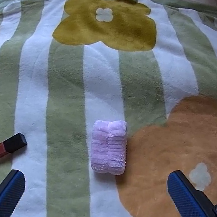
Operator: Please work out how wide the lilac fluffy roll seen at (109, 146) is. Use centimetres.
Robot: 5.2 centimetres.
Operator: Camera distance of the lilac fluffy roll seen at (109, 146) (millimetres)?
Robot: 242 millimetres.
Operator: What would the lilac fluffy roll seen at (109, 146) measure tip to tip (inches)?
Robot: 3.0 inches.
